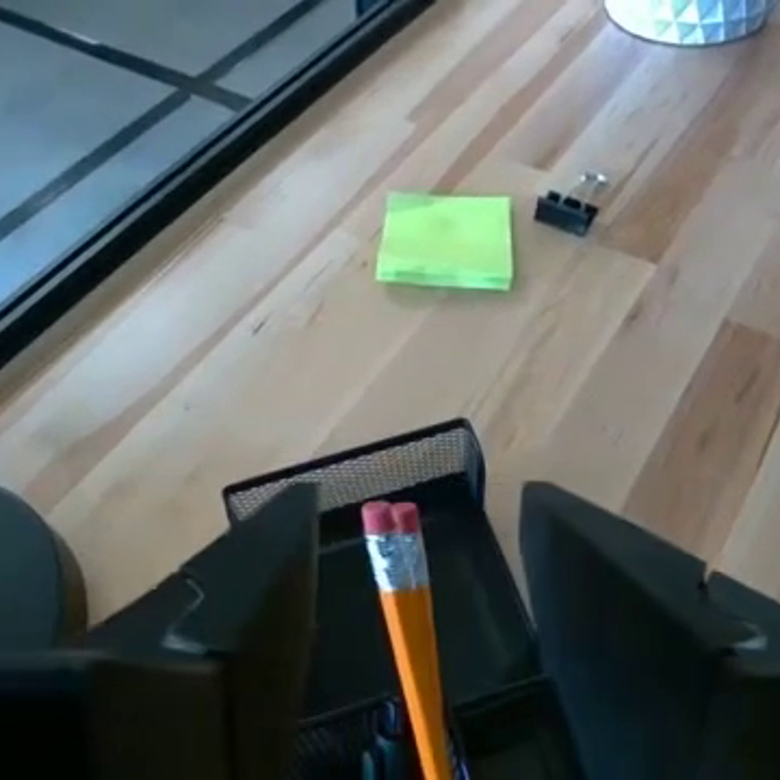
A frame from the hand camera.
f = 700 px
Looking through the wrist camera, on which side of the gripper would you find the binder clip near column 568, row 213: right or left?
(A) left (B) right
B
Suppose an object were set at the exact midpoint of the binder clip near column 568, row 213 and the orange pencil near column 391, row 518. Would it show up left of the binder clip near column 568, row 213 in the image?
(A) no (B) yes
B
Pulled directly away from the camera, would the binder clip near column 568, row 213 lead the way ahead of the orange pencil near column 391, row 518?
(A) no (B) yes
B
